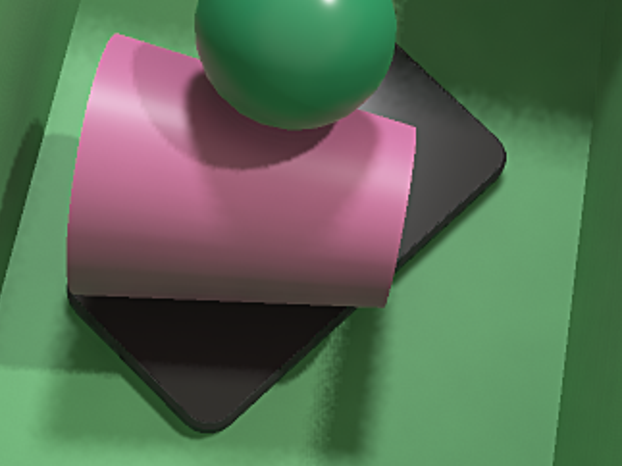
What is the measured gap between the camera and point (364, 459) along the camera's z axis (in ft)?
1.623

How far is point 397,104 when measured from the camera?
0.537 metres

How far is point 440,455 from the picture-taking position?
19.60 inches

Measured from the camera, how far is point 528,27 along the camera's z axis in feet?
1.853

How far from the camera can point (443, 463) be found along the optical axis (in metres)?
0.497

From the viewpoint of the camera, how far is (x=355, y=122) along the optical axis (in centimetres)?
45.7

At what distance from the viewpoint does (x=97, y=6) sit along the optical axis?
1.797ft

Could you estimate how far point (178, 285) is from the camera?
1.498 ft

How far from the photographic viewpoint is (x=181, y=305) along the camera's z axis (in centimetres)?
49.9
